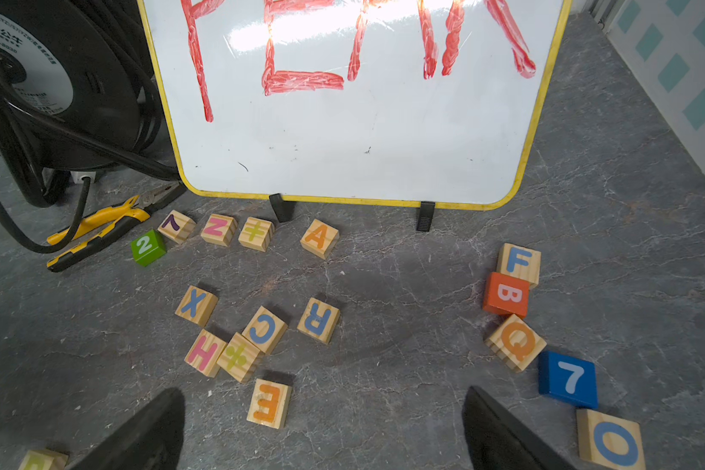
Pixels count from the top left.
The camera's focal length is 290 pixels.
[INFO] measured fingertip distance to the block located at (319, 238): 21 centimeters
